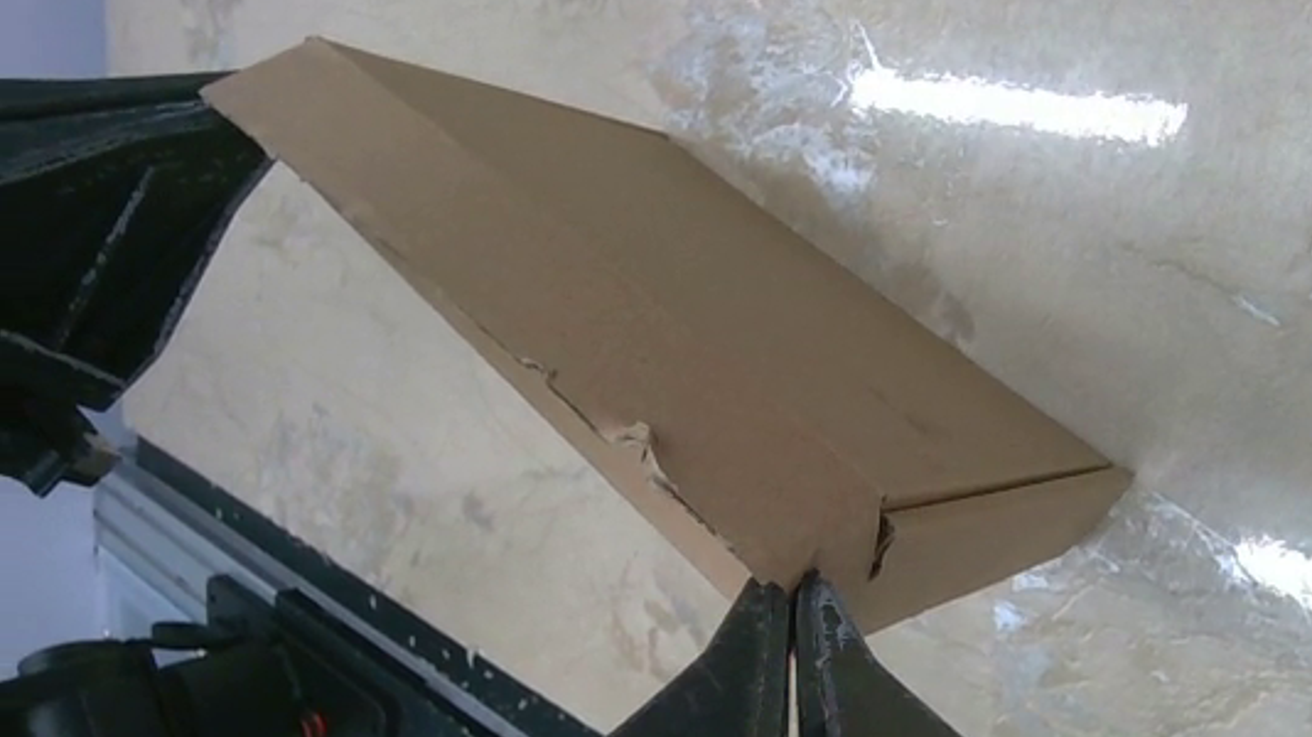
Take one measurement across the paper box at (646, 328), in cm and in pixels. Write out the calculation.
Real span ≈ 20.9 cm
Endpoints: (273, 57), (994, 581)
Span in the image = √((994 - 273)² + (581 - 57)²) = 891 px
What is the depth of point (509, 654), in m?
0.444
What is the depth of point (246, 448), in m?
0.571
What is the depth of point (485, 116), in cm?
24.1
